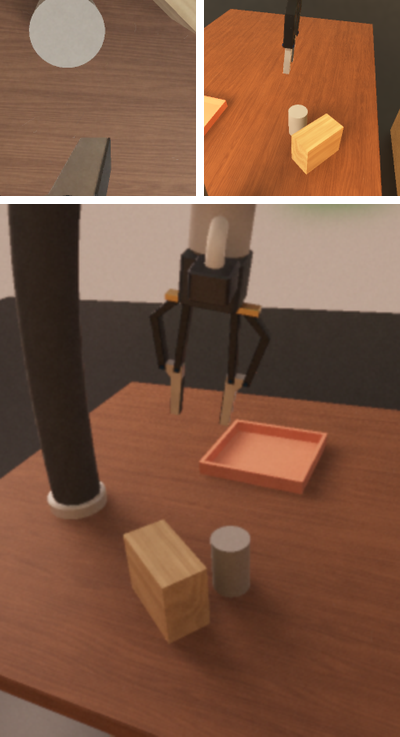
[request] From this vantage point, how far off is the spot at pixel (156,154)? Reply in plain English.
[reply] Judging by eye, the spot at pixel (156,154) is 0.394 m from the camera.
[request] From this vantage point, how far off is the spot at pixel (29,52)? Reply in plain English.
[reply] Judging by eye, the spot at pixel (29,52) is 0.358 m from the camera.
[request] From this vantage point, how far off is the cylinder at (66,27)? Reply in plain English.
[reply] Judging by eye, the cylinder at (66,27) is 0.282 m from the camera.
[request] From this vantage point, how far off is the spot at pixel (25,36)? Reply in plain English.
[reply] Judging by eye, the spot at pixel (25,36) is 0.354 m from the camera.
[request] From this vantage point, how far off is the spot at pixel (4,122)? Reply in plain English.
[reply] Judging by eye, the spot at pixel (4,122) is 0.375 m from the camera.
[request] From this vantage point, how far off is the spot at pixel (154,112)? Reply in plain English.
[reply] Judging by eye, the spot at pixel (154,112) is 0.382 m from the camera.
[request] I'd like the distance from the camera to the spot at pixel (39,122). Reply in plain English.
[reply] The range from the camera to the spot at pixel (39,122) is 0.377 m.
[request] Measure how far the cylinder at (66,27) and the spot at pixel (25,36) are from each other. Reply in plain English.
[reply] The vector from the cylinder at (66,27) to the spot at pixel (25,36) has a length of 0.081 m.
